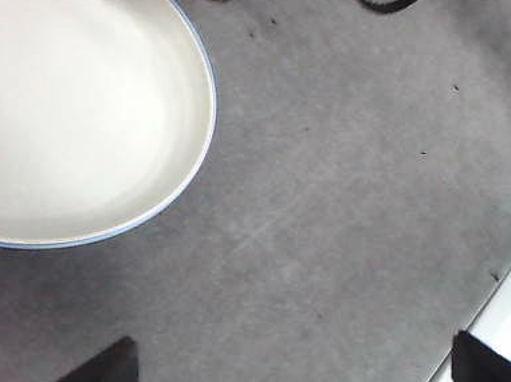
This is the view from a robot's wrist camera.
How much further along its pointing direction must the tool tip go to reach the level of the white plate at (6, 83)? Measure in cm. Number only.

23.4

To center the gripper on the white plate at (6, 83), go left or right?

left

